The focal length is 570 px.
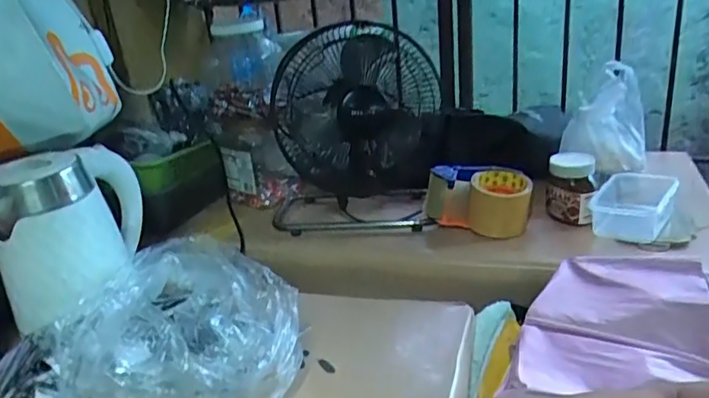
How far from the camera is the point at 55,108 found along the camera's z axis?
2.547 feet

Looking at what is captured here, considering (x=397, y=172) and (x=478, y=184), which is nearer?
(x=478, y=184)

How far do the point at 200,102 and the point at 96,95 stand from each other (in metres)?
0.234

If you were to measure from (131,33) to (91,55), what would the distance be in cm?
22.9

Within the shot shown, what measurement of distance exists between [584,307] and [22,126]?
75.0 cm

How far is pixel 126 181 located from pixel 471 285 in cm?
51.7

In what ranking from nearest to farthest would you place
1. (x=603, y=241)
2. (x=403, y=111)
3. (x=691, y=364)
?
(x=691, y=364) → (x=603, y=241) → (x=403, y=111)

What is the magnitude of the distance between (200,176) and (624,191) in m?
0.738

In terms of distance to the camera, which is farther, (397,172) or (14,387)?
(397,172)

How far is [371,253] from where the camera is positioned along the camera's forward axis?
2.986 feet

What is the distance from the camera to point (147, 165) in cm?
104.2

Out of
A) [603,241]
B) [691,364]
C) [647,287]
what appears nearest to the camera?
[691,364]

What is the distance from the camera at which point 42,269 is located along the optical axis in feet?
2.138

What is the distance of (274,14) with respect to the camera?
1.417 metres

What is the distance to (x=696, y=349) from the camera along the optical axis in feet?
1.872

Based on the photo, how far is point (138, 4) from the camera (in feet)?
3.666

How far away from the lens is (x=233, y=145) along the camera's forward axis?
1.100m

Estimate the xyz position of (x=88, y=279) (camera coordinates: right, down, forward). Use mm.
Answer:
(-319, 97, 683)

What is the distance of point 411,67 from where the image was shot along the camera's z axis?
3.109 ft

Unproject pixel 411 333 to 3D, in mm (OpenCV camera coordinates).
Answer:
(68, 160, 682)

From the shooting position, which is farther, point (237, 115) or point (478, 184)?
point (237, 115)

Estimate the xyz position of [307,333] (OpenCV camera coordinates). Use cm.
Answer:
(-5.5, 15.9, 67.5)

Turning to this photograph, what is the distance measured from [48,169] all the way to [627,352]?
26.27 inches
